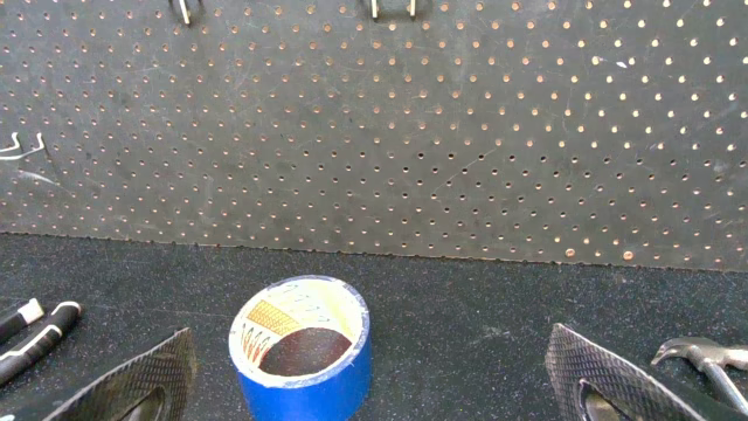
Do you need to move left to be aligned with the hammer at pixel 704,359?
no

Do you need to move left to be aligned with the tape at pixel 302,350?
yes

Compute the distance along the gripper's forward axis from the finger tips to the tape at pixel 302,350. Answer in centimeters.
Approx. 12.8 centimeters.

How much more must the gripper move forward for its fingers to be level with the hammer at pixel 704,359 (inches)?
Around 4.3 inches forward.

